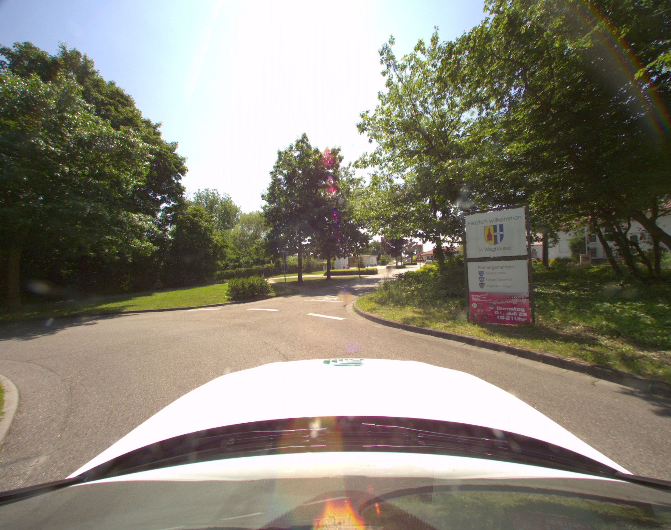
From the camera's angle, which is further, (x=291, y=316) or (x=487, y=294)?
(x=291, y=316)

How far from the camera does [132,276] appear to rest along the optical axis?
2039cm

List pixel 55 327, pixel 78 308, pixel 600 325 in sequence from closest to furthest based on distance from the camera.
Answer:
pixel 600 325 < pixel 55 327 < pixel 78 308

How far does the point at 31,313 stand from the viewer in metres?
11.3

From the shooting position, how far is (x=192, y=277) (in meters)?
24.9

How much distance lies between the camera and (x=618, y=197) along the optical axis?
7.65 meters

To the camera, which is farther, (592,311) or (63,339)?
(63,339)

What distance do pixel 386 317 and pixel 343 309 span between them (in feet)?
7.91

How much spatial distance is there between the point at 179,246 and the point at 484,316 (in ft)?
83.0

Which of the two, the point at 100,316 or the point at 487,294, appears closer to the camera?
the point at 487,294

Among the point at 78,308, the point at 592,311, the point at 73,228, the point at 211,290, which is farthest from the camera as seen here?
the point at 211,290

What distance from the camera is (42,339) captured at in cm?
641

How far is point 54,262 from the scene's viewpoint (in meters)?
16.6

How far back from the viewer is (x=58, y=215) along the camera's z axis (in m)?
9.33

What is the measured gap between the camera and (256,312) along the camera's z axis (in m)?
8.95

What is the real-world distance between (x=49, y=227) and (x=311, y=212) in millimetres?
13134

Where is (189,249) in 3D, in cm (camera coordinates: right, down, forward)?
(-1375, -126, 2299)

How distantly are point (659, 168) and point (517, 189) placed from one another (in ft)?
9.51

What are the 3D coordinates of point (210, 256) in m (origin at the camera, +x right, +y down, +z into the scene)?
(-14.08, -0.74, 27.14)

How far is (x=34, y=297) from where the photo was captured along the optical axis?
1548 centimetres

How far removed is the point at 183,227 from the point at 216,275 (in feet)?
21.5

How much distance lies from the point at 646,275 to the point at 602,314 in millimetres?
6827

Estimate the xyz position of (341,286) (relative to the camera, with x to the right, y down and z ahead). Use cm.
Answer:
(8, 171, 1898)
